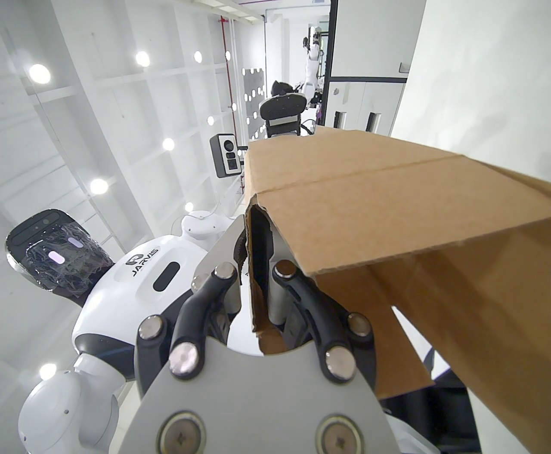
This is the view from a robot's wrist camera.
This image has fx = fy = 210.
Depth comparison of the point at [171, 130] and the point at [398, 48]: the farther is the point at [171, 130].
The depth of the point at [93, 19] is 2.71m.
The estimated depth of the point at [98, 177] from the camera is 3.17m.
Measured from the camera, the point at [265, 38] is 4.92m away.
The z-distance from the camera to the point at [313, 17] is 4.37m.
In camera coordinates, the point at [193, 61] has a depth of 4.71m.
